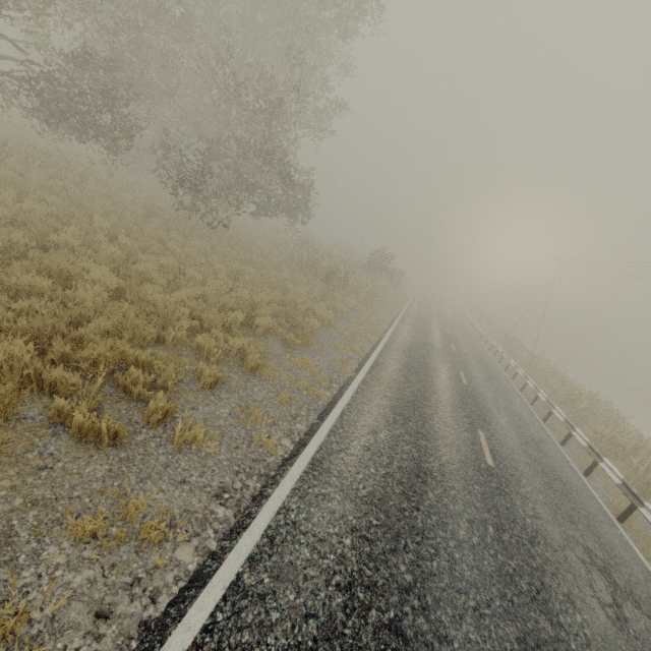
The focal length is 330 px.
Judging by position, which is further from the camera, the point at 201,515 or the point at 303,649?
the point at 201,515

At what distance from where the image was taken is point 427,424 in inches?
317

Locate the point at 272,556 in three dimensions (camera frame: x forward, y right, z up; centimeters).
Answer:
(349, -57, -248)

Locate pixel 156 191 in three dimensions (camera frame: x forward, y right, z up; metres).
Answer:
(20.94, -10.89, 8.60)

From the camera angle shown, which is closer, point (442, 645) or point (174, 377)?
point (442, 645)

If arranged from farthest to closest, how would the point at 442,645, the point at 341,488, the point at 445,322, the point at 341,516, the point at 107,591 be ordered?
1. the point at 445,322
2. the point at 341,488
3. the point at 341,516
4. the point at 442,645
5. the point at 107,591

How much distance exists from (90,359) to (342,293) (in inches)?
579

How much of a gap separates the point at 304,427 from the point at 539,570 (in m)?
4.29

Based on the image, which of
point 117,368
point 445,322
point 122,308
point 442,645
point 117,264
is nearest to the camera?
point 442,645

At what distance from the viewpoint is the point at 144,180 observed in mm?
23609

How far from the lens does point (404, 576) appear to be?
392 cm

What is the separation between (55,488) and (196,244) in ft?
38.2

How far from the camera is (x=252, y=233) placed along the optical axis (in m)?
23.9

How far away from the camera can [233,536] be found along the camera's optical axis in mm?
3582

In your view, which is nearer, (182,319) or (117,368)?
(117,368)

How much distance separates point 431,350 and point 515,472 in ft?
27.9

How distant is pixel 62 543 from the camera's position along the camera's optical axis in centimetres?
294

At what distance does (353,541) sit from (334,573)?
1.77 ft

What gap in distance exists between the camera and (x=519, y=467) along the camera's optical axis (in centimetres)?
819

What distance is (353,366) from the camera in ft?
32.3

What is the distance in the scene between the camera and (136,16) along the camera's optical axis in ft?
44.1

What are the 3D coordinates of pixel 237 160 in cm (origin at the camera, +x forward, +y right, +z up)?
(1675, -453, 851)
